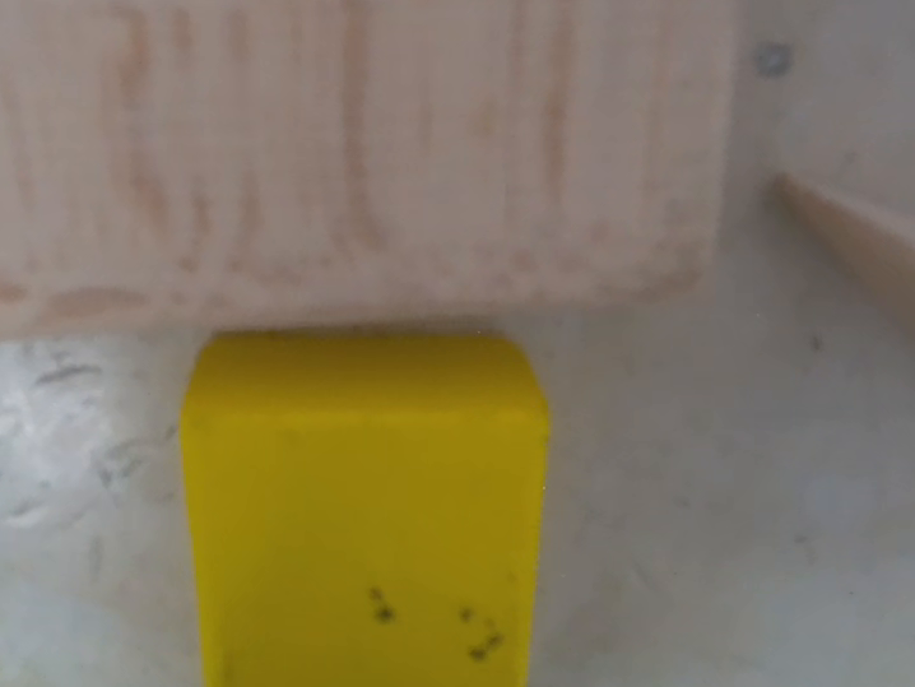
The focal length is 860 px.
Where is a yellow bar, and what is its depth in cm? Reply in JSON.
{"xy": [366, 449], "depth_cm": 6.7}
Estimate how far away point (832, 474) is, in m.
0.09
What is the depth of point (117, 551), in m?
0.09
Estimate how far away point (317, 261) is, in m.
0.06
